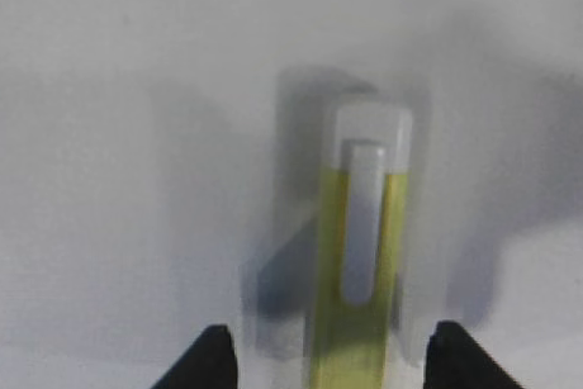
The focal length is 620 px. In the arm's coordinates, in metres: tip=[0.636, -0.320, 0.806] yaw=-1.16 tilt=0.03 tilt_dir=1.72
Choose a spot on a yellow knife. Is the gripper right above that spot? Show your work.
Yellow knife: at (350, 364)
Going straight down, the gripper lands at: (327, 339)
Offset right in the image: about 0.004 m
Offset up in the image: about -0.005 m
Image right, in the arm's axes = (cos(yaw), sin(yaw)) = (cos(-1.16), sin(-1.16)) = (0.399, -0.917)
Image up, in the arm's axes = (-sin(yaw), cos(yaw)) = (0.917, 0.399)
Move = offset right * image right + offset up * image up = 0.004 * (0.399, -0.917) + (-0.005) * (0.917, 0.399) = (-0.003, -0.006) m
Goal = tip + move = (0.636, -0.320) + (-0.003, -0.006) = (0.633, -0.326) m
Length of the move = sqrt((-0.003)^2 + (-0.006)^2) = 0.007 m
Lined up (within 0.02 m)? 0.007 < 0.02, so yes
